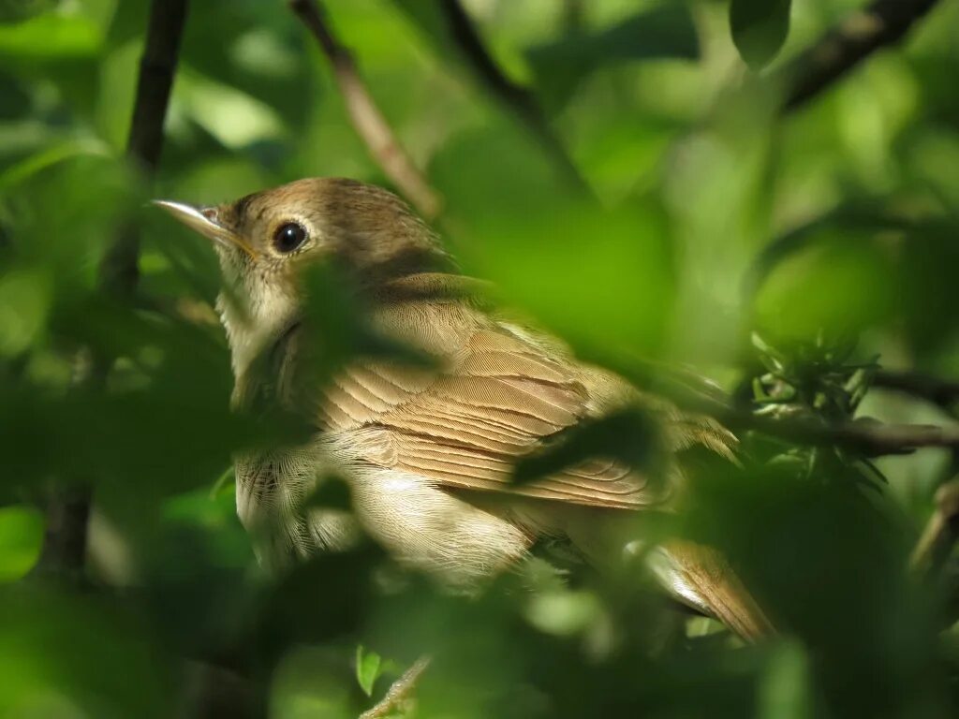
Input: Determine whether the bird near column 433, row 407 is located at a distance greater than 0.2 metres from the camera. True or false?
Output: true
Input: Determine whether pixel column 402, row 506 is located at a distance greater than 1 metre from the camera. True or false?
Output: false
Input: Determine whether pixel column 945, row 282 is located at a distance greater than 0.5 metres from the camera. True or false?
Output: false
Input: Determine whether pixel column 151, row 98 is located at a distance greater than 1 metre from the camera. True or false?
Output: false
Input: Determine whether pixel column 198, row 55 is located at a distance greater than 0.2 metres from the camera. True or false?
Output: true
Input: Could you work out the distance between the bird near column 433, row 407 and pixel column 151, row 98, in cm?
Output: 8.3 centimetres
